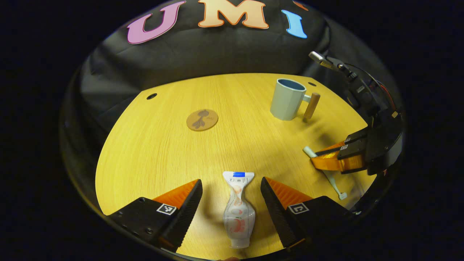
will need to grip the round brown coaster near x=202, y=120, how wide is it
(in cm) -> Approx. 8.1 centimeters
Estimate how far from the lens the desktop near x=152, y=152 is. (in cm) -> Approx. 20.7 centimeters
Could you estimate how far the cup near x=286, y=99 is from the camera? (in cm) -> Approx. 22.6 centimeters
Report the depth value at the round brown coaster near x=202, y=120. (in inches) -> Approx. 10.7 inches
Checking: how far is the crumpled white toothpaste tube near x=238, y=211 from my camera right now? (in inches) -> Approx. 4.6 inches
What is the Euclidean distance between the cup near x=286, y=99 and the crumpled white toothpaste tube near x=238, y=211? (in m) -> Approx. 0.253 meters
